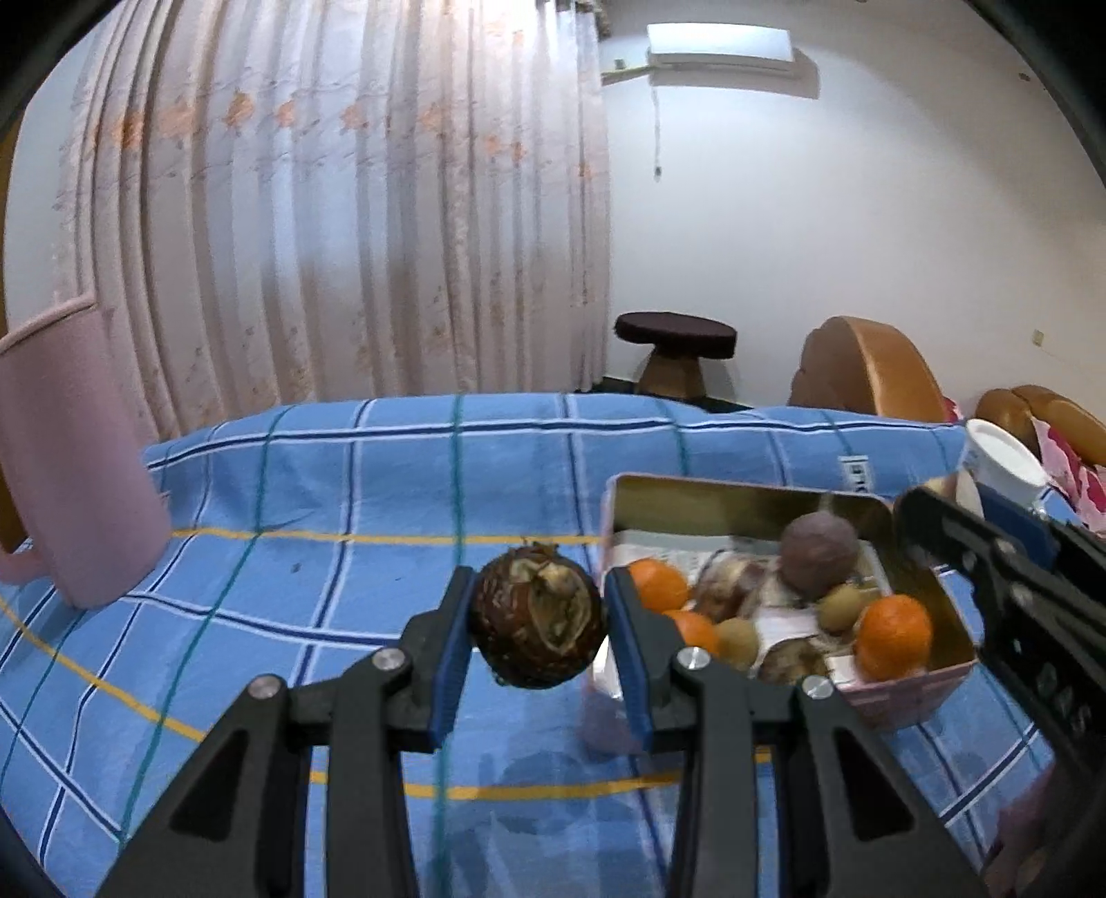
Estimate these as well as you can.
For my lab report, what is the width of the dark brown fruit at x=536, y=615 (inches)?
1.3 in.
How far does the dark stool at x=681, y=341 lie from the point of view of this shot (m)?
1.770 m.
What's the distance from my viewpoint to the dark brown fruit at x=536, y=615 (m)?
0.097 m.
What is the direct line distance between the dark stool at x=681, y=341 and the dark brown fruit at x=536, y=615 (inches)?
74.7 in.
